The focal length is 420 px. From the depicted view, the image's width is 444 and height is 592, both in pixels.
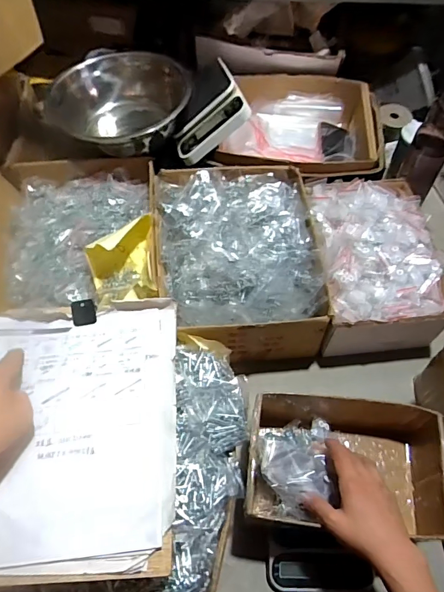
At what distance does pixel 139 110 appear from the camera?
0.887 m

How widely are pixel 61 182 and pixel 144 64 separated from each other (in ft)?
0.807

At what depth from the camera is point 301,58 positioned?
0.891 meters

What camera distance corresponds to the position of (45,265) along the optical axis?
75.0cm

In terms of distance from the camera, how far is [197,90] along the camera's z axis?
86.9cm

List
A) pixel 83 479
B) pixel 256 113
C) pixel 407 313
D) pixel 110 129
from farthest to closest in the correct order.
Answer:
pixel 256 113, pixel 110 129, pixel 407 313, pixel 83 479

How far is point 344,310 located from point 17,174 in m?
0.587

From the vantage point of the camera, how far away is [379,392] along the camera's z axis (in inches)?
26.90

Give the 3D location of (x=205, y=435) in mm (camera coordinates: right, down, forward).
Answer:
(-20, 173, 492)

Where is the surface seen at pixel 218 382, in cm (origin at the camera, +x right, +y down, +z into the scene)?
(-0.4, 11.6, 53.8)

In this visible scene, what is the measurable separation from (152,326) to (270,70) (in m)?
0.622

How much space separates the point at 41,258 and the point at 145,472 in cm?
45.9

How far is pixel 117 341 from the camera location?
52.8cm

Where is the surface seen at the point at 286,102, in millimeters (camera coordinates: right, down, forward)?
(134, -369, 950)

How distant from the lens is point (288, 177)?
0.773 meters

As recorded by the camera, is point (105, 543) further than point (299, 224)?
No

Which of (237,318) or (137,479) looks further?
(237,318)

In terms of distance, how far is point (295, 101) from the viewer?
95.1 centimetres

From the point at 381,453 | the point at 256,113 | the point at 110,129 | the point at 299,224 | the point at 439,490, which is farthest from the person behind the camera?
the point at 256,113

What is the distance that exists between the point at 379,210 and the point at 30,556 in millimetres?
676

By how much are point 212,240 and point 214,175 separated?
0.133 metres

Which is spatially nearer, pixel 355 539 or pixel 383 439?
pixel 355 539

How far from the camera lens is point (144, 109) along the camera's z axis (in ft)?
2.893
